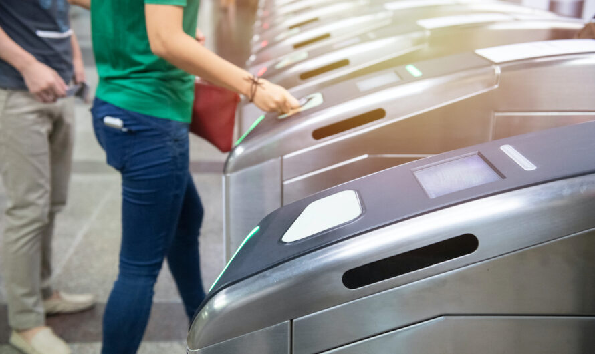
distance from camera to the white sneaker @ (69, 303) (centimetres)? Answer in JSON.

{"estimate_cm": 310.3}

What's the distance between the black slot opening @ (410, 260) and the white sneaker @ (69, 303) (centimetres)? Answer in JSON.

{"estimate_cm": 158.3}

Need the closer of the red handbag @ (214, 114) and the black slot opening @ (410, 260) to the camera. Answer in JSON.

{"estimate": "black slot opening"}

